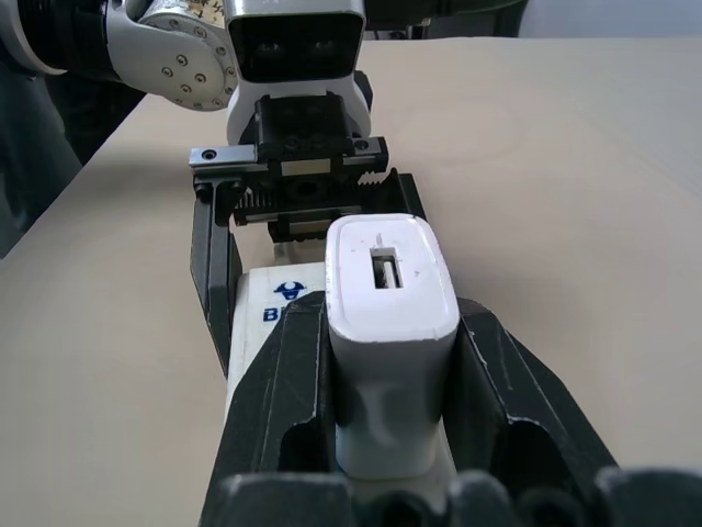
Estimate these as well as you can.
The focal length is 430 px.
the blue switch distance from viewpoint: not in view
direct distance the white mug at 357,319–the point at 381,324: not in the image
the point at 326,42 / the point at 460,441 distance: 12.5 cm
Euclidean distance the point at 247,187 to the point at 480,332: 11.4 cm
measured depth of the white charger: 7.3 cm
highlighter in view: no
